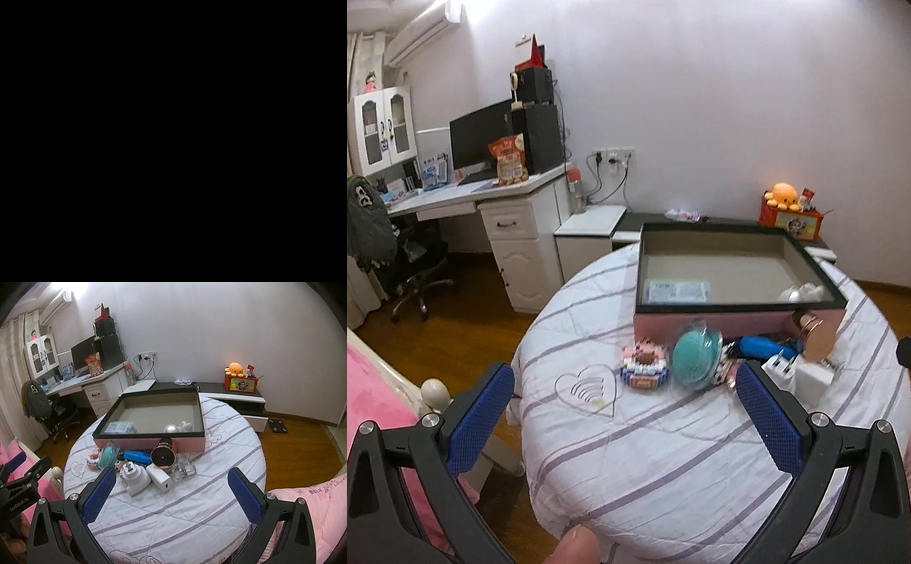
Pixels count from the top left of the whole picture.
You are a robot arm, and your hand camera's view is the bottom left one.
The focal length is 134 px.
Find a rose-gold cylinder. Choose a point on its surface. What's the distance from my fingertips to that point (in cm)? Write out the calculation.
Where the fingertips would meet: pixel (172, 467), depth: about 12.9 cm
Rose-gold cylinder: pixel (163, 455), depth: about 23.5 cm
Ahead = object depth - fingertip depth = 23.5 - 12.9 = 10.6 cm
Right of the fingertips: about -1.5 cm
Down from the fingertips: about 0.8 cm
Total distance = sqrt(ahead^2 + right^2 + down^2) = sqrt(10.6^2 + (-1.5)^2 + 0.8^2) = 10.7 cm
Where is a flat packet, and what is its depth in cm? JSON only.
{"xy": [120, 427], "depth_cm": 34.7}
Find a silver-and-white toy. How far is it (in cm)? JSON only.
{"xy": [177, 427], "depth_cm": 30.9}
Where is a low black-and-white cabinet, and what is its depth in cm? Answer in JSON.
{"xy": [234, 395], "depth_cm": 111.5}
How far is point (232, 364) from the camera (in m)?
1.06
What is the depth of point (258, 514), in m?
0.05
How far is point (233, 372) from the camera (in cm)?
107.0
